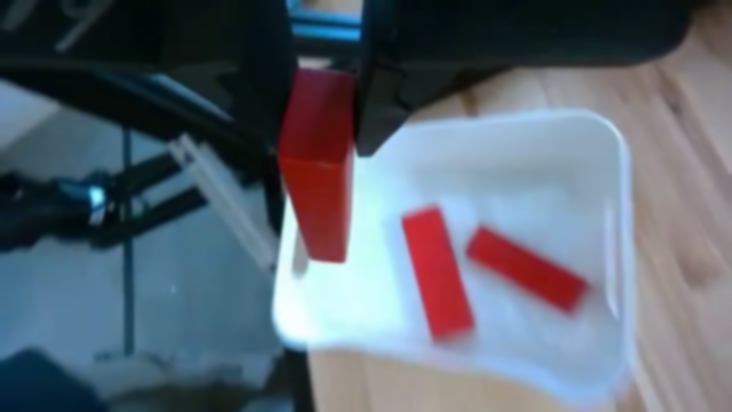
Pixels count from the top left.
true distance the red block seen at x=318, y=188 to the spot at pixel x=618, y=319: 9.2 inches
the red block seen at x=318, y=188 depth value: 3.6 inches
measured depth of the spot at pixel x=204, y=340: 44.4 inches
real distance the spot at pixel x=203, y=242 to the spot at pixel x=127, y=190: 34.2 inches
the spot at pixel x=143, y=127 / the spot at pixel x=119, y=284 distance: 55.6 inches
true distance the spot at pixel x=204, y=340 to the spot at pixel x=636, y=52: 50.5 inches
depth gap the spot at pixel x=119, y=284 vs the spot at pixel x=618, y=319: 46.2 inches
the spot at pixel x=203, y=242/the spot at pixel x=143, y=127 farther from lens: The spot at pixel x=203, y=242
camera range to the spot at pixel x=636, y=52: 1.4 inches
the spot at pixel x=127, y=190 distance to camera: 17.2 inches
